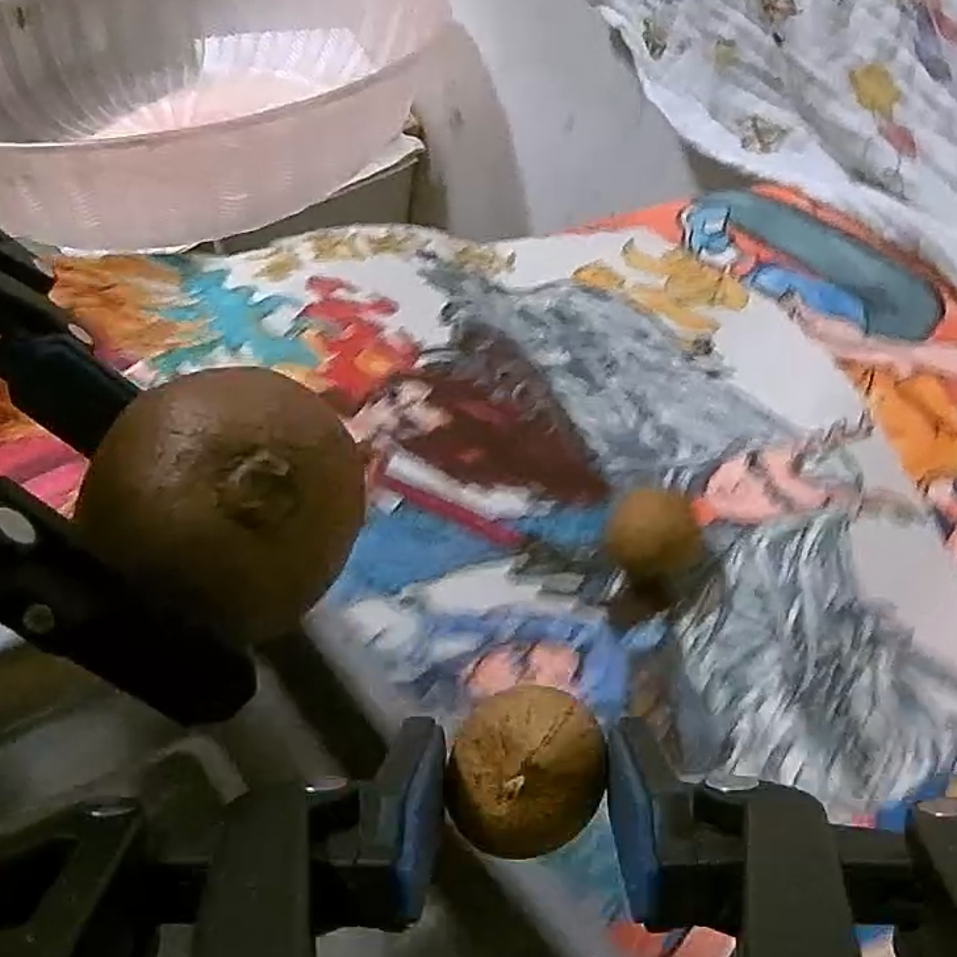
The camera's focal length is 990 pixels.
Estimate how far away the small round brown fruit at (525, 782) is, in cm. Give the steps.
Real size ~ 2.7 cm
Edges: (525, 684), (525, 859)
Size in the image = 859 - 684 = 175 px
Depth = focal length * real size / size in the image = 990 * 2.7 / 175 = 15.3 cm
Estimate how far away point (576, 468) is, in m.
0.301
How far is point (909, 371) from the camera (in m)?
0.366
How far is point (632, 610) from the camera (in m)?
0.271
